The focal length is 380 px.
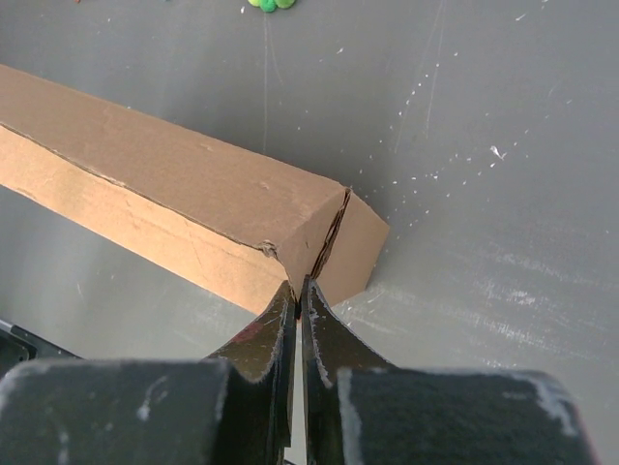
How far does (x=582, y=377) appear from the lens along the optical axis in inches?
10.92

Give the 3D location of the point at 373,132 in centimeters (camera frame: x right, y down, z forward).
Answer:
(5.6, -9.0, 32.9)

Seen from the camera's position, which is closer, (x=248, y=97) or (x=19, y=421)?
(x=19, y=421)

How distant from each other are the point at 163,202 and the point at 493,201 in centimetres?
25.0

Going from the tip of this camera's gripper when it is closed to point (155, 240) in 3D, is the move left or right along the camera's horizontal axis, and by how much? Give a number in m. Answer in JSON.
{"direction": "left", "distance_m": 0.068}

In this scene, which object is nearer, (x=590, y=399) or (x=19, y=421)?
(x=19, y=421)

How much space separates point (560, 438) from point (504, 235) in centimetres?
29.7

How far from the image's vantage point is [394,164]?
0.323 m

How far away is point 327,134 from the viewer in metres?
0.341

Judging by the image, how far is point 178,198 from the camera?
163 mm

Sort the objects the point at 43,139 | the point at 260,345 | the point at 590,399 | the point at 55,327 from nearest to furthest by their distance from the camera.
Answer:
the point at 260,345
the point at 43,139
the point at 590,399
the point at 55,327

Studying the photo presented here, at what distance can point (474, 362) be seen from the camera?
0.985 feet

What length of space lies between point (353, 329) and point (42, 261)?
0.379m

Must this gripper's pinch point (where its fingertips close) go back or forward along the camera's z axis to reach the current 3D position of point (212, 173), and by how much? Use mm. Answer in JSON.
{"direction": "forward", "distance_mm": 28}

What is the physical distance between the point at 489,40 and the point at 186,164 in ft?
0.873

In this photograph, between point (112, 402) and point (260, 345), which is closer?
point (112, 402)

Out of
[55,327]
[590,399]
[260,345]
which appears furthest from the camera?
[55,327]

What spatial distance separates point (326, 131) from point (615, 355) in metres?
0.283

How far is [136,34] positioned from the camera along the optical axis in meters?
0.410

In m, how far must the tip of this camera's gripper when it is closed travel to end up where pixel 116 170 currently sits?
0.104

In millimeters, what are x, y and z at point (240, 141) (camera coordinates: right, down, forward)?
(-67, -91, 368)

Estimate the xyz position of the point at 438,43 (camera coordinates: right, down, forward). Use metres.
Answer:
(0.108, -0.160, 0.313)

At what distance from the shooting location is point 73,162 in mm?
180

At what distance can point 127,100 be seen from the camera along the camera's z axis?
1.352ft

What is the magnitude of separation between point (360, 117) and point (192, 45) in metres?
0.197

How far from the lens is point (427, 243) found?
313 mm

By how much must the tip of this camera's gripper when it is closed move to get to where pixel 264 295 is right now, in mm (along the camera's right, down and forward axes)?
(-15, 5, 11)
